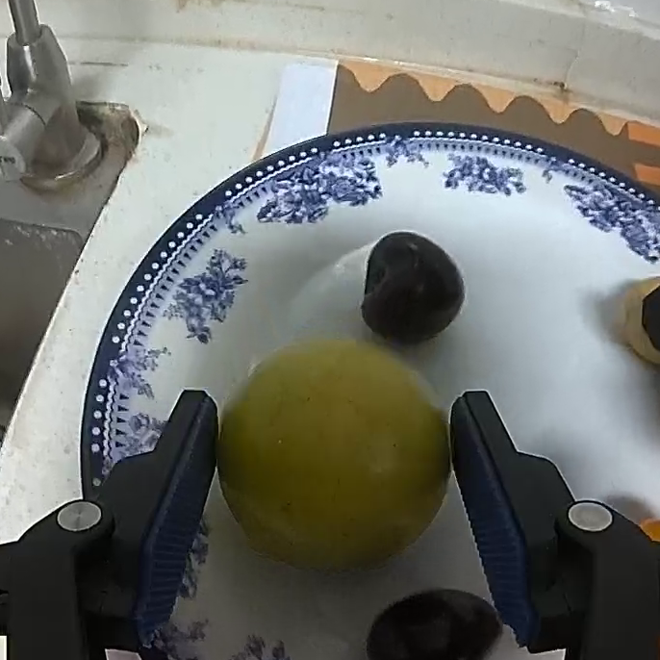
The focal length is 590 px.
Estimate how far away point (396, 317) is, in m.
0.15
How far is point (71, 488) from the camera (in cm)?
13.3
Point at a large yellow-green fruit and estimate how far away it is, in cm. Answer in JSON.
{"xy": [334, 452], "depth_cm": 10.0}
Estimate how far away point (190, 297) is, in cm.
16.1
